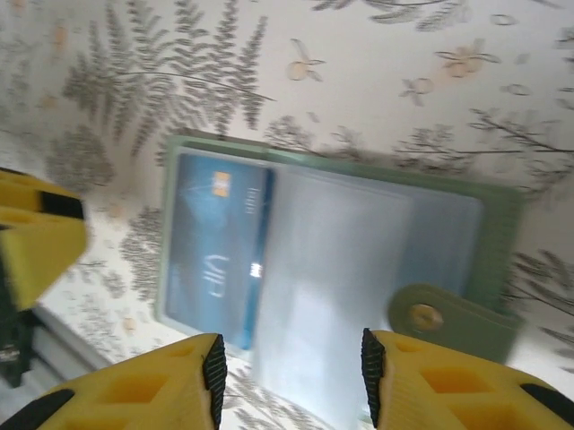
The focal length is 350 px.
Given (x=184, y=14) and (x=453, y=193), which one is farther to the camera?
(x=184, y=14)

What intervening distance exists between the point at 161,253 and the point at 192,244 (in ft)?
0.10

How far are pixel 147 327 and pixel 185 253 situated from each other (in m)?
0.06

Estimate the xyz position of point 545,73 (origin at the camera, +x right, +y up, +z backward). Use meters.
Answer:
(0.081, 0.045, -0.110)

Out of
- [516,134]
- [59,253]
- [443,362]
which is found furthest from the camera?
[59,253]

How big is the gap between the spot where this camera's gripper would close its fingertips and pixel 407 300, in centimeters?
5.0

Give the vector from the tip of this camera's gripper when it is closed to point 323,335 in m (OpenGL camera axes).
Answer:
(0.014, -0.018, -0.062)

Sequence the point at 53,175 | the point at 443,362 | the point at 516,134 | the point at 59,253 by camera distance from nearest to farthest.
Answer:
the point at 443,362
the point at 516,134
the point at 59,253
the point at 53,175

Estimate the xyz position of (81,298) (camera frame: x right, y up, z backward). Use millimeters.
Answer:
(-146, -59, -243)

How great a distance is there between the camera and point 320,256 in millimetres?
152

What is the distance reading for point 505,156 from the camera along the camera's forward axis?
117mm

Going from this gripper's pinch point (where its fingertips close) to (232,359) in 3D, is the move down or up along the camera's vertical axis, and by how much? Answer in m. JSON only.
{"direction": "down", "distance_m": 0.040}

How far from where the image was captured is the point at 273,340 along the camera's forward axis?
0.552 feet

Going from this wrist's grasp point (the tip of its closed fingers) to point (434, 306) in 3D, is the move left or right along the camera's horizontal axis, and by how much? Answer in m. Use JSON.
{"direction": "right", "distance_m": 0.048}

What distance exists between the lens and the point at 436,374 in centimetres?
7.0

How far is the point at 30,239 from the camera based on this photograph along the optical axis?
0.430 ft

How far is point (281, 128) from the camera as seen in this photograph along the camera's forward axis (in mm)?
156

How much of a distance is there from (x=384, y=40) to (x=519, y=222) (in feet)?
0.27

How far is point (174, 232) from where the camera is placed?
191mm

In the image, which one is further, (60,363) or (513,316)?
(60,363)

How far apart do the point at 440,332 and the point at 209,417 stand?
80mm

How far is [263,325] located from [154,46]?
0.16 m

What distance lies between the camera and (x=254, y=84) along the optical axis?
0.16 m

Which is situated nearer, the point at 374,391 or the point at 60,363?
the point at 374,391

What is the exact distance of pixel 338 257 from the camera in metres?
0.15

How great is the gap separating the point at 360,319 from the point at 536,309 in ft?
0.20

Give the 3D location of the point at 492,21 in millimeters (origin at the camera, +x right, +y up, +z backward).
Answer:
(67, 64, -115)
